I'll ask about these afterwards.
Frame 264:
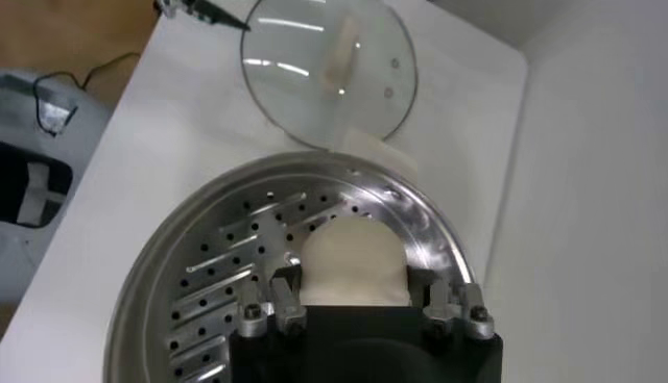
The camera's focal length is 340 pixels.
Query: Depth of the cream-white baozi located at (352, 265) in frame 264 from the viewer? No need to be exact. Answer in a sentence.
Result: From where the picture was taken, the cream-white baozi located at (352, 265) in frame 264 is about 21 centimeters away.
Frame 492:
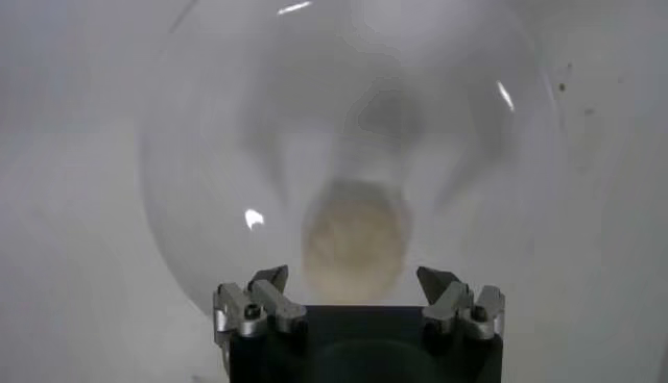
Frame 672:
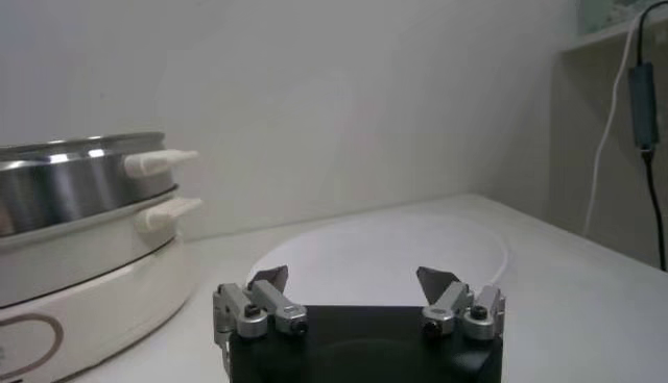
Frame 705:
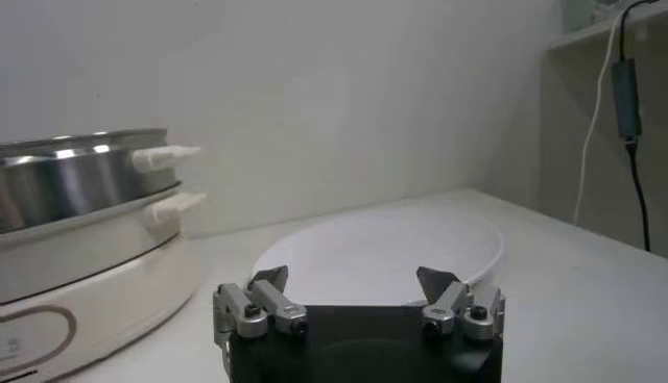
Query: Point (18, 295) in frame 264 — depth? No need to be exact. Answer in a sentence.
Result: From the look of it, point (18, 295) in frame 264 is 76 centimeters from the camera.
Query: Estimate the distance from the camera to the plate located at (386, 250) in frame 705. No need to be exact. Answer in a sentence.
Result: The camera sees the plate located at (386, 250) in frame 705 at a depth of 51 centimeters.
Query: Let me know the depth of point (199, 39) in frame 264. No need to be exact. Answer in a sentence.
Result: Point (199, 39) in frame 264 has a depth from the camera of 48 centimeters.
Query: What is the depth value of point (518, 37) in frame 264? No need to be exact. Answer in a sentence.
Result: Relative to the camera, point (518, 37) in frame 264 sits at a depth of 71 centimeters.
